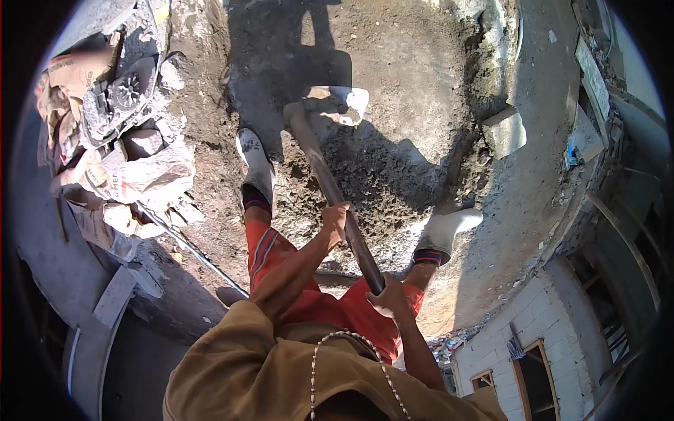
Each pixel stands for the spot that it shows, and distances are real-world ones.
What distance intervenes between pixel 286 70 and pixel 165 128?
1.661 ft

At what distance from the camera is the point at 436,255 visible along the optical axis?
2.547 feet

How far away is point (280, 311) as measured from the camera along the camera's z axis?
34.2 cm

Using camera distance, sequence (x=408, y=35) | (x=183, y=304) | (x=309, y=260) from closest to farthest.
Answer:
(x=309, y=260) → (x=408, y=35) → (x=183, y=304)

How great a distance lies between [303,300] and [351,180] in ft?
1.63

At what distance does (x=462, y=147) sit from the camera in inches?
31.53

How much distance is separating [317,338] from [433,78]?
943mm

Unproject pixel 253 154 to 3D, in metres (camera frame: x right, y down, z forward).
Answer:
(-0.351, -0.207, 0.755)

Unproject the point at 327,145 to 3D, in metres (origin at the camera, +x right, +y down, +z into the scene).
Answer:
(-0.072, -0.255, 0.846)

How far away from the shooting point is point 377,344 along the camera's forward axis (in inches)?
18.75

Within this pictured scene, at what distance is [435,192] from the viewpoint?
0.99m

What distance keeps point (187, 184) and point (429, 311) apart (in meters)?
2.13

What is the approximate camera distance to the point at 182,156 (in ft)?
2.07

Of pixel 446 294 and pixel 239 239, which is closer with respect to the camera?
pixel 239 239

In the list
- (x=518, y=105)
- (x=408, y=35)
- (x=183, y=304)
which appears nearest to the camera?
(x=408, y=35)

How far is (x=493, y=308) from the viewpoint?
2013 mm

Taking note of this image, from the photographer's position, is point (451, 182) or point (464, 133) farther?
point (451, 182)

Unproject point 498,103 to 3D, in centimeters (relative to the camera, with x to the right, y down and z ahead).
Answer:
(62.5, -42.9, 64.3)

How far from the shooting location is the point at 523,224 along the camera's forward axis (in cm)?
123.2

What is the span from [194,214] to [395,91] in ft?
3.23

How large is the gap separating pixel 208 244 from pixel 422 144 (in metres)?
1.13

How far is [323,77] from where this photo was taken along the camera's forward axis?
68.4 centimetres
